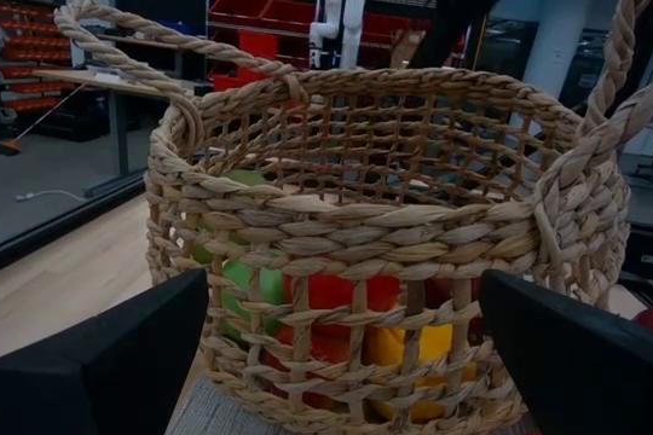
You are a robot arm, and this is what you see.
**Question:** In the camera's view, shifting the gripper which way, right or left, would narrow the sideways gap to the green fruit at (237,271)?
**Answer:** left

**Question:** Going left to right through the image, is the pepper at (382,349) the first of the green fruit at (237,271) and the pepper at (382,349) you would count?
**Answer:** no

